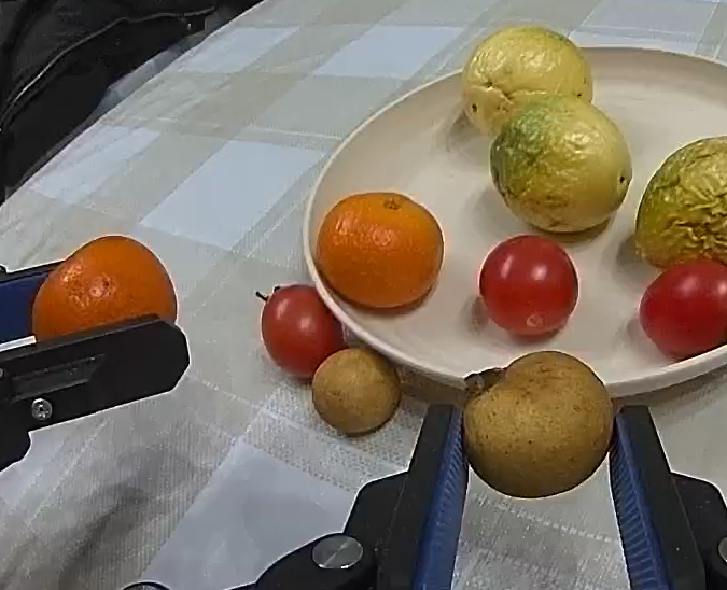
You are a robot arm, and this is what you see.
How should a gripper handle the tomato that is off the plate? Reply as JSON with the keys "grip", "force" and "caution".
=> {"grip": "close on both sides around its middle", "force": "gentle", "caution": "avoid squashing it or bumping the brown fruit beside it"}
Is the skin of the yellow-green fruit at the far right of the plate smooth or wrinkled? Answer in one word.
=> Wrinkled
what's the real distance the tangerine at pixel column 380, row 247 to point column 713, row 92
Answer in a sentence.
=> My estimate is 165 mm.
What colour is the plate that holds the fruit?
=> The plate is a pale cream colour.
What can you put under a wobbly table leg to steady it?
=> A folded piece of card
